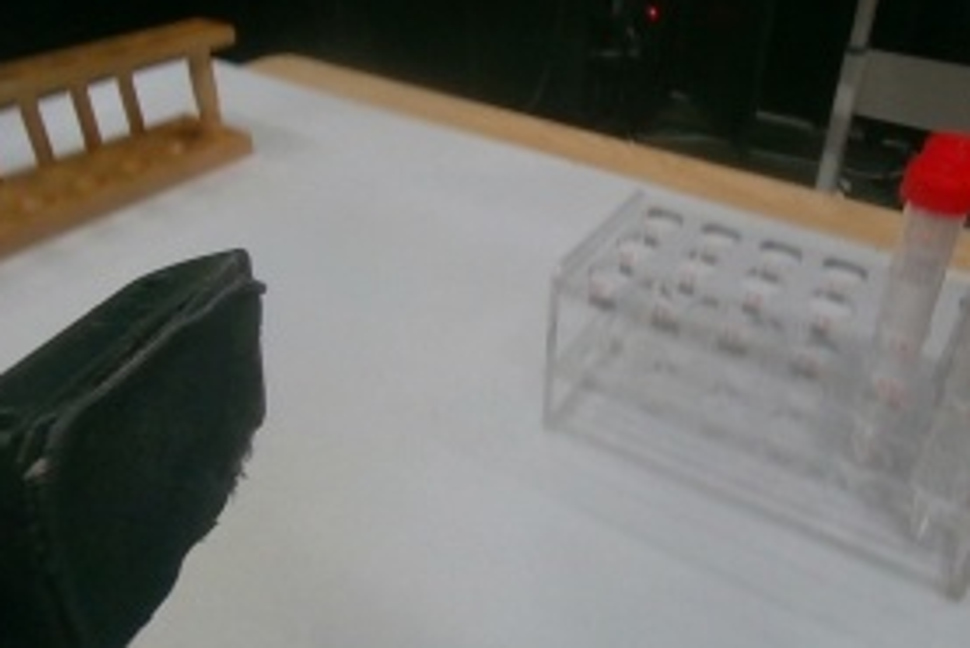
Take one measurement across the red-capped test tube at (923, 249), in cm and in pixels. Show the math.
Physical span ≈ 10.9 cm
Endpoints: (855, 453), (962, 134)
Span in the image = √((962 - 855)² + (453 - 134)²) = 336 px
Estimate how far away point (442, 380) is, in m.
0.33
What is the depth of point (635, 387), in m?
0.32
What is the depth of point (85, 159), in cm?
46.3
